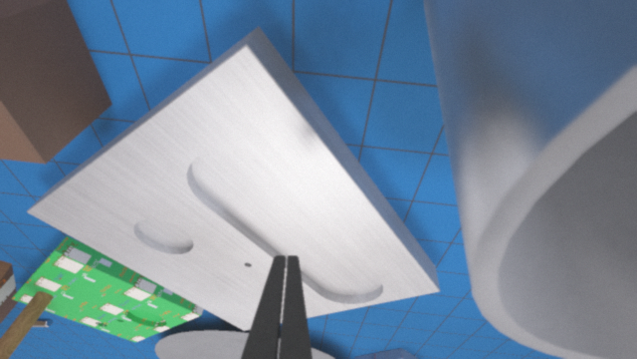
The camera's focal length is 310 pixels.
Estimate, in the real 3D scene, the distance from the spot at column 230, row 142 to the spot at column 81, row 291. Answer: 252 mm
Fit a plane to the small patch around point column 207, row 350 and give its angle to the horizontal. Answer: 1°
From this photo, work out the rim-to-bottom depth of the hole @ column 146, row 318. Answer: 5 mm
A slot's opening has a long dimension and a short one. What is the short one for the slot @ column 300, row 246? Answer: 49 mm
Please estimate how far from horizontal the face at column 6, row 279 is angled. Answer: 89°
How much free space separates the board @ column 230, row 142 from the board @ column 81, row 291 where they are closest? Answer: 27 mm
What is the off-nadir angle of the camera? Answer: 44°
